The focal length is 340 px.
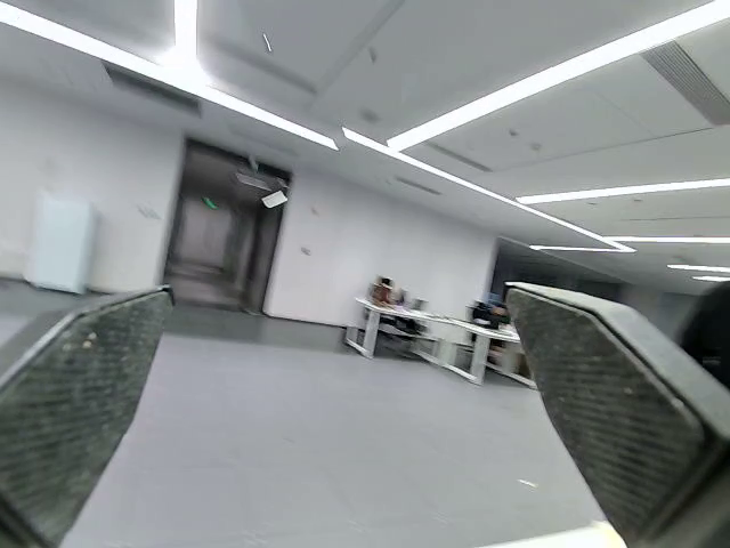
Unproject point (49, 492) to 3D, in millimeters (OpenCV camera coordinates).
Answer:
(-51, 34, 56)

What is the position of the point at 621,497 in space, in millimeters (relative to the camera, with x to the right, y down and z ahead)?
(46, 37, 60)

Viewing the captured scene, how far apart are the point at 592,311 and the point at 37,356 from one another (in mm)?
95

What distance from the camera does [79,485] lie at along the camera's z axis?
0.062 m

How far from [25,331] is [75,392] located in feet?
0.045

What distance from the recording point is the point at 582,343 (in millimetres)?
67

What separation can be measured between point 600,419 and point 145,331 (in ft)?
0.326

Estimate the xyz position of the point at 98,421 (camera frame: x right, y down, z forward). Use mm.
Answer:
(-51, 27, 67)

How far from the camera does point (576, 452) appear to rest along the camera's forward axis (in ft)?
0.231

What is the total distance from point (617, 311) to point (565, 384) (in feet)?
0.059

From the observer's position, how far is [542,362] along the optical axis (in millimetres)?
80

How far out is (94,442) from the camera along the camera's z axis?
0.066 metres

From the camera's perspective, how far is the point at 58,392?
57mm

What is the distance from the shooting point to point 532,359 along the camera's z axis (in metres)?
0.084

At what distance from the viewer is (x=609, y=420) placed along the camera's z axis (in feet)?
0.204

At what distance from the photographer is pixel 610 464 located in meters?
0.062
